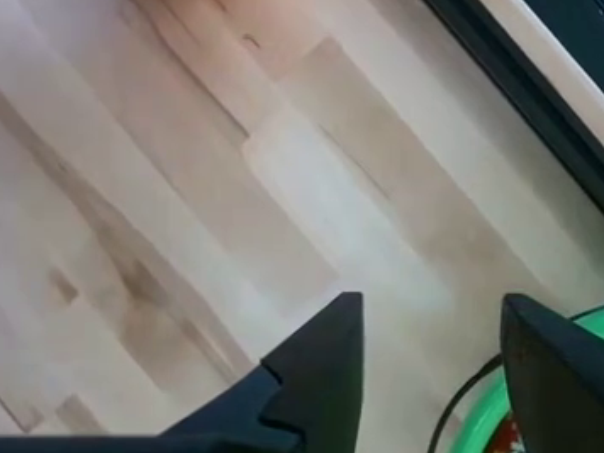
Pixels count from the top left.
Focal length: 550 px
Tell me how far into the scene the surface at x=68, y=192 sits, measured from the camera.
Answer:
It's about 366 millimeters away.
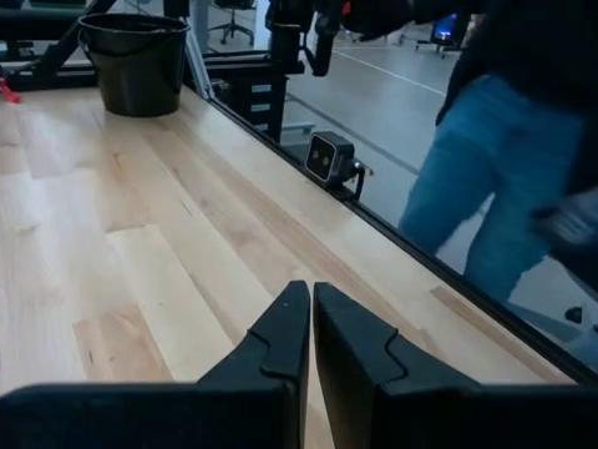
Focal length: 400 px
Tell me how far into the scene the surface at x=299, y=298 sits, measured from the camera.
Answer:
It's about 93 millimeters away.
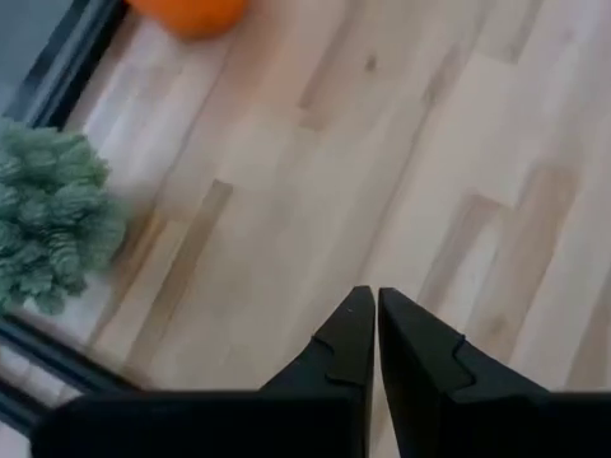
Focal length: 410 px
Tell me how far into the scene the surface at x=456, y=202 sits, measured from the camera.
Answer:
It's about 354 millimeters away.
